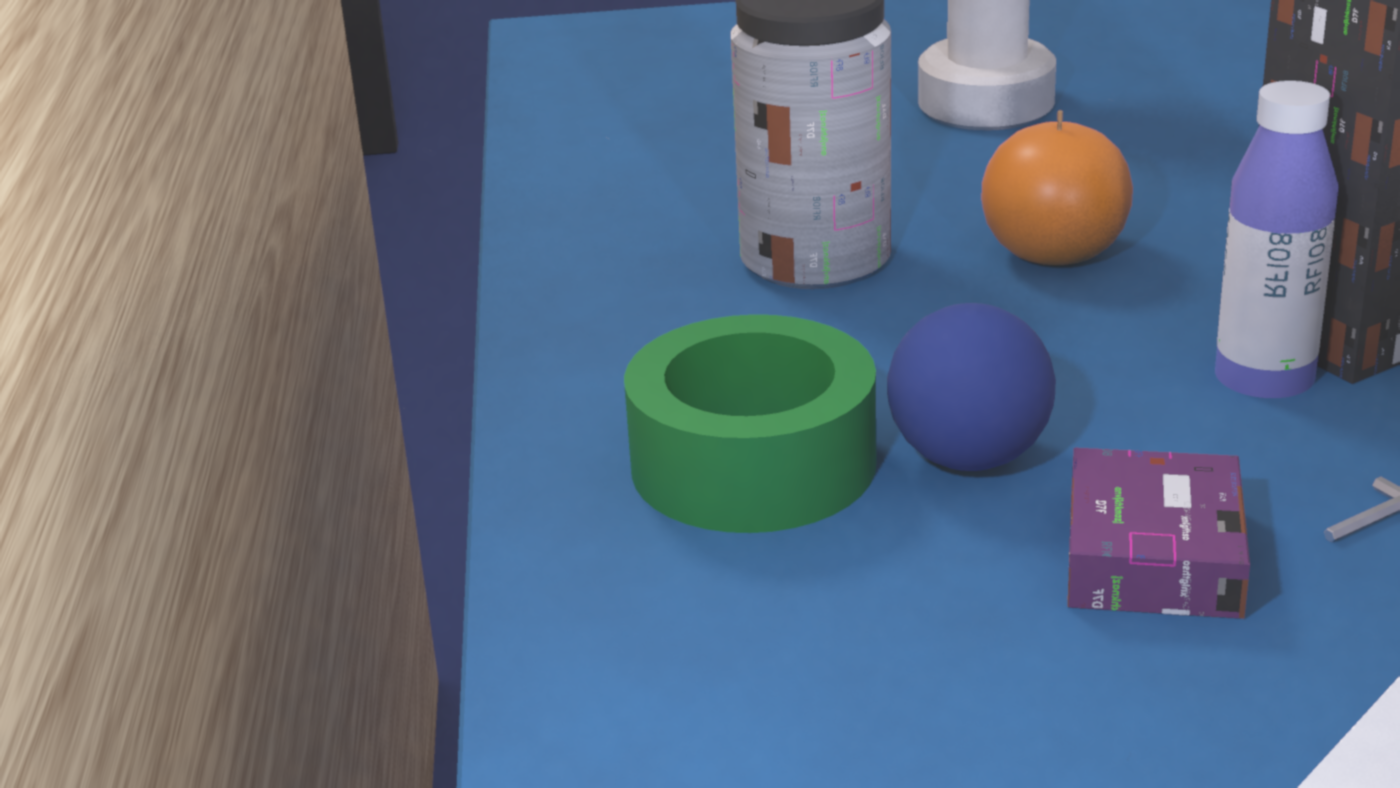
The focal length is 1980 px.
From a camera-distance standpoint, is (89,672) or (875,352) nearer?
(89,672)

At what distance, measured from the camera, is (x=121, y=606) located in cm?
68.7

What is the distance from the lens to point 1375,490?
859 mm

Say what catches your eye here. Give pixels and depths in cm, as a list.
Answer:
- box (1158, 533): 79.1 cm
- bottle (1278, 247): 89.3 cm

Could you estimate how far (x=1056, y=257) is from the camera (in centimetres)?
103.8

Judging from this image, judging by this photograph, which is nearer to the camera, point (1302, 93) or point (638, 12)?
point (1302, 93)

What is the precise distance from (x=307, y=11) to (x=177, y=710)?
0.637m

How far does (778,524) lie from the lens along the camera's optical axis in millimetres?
853

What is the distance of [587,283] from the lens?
3.517ft

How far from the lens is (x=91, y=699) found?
64.0 centimetres

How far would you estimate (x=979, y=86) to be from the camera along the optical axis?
47.73 inches

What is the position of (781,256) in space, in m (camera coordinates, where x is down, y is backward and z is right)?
(-0.072, -1.042, 0.043)

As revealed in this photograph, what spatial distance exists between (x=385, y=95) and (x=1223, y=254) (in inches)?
74.80

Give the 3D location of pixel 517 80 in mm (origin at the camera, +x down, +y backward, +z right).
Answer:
(-213, -1346, -124)

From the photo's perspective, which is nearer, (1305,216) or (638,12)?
(1305,216)

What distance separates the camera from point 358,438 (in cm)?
135.4

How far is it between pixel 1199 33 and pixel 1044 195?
0.407 meters

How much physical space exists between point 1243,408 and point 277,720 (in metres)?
0.486
